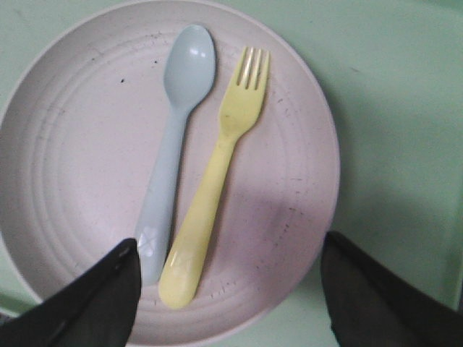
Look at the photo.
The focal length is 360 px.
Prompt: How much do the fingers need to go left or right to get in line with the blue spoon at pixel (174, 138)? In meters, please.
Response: 0.037 meters to the left.

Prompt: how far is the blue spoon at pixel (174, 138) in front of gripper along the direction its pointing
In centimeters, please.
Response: 10.9 centimeters.

